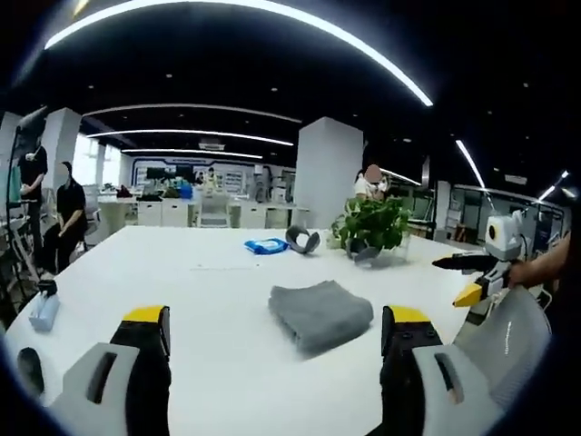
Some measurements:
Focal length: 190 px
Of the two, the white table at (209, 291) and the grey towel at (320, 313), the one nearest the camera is the grey towel.
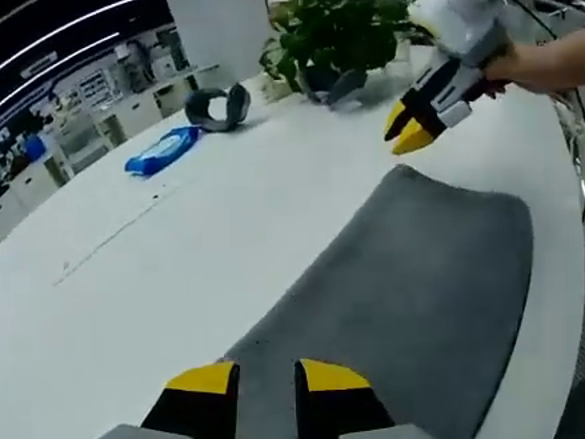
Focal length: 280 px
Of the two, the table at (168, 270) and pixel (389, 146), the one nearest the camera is the table at (168, 270).
